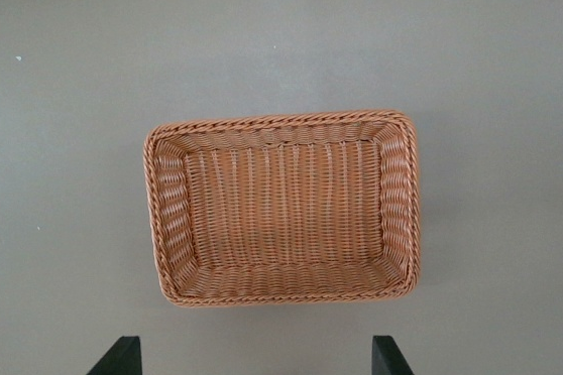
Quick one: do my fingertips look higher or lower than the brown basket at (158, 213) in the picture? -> The fingertips are lower in the picture.
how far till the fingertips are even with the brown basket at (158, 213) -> 0.338 m along the approach axis.
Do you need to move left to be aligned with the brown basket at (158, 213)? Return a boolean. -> True
